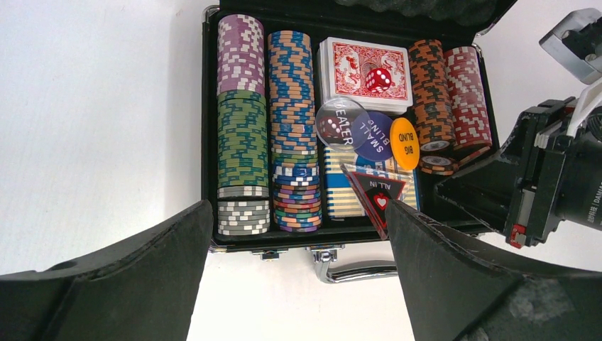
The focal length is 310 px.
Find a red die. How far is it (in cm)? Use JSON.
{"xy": [379, 76], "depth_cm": 27.9}
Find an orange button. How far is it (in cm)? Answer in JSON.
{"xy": [404, 138], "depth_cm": 27.7}
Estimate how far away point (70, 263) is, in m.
0.08
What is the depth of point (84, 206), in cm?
23.6
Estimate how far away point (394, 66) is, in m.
0.31
